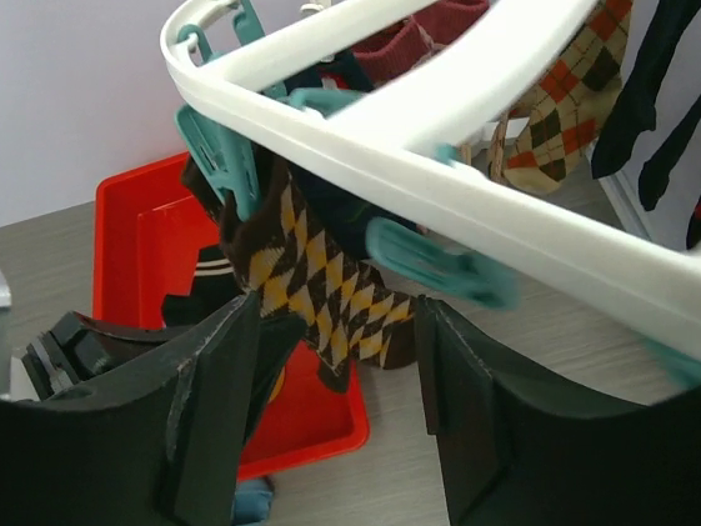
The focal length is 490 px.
the point at x=333, y=491 distance from viewpoint: 21 inches
depth to the point at x=129, y=234: 28 inches
measured distance the dark sock at pixel x=211, y=285 to the point at x=464, y=116: 20 inches
the point at x=464, y=116 camera distance: 7 inches
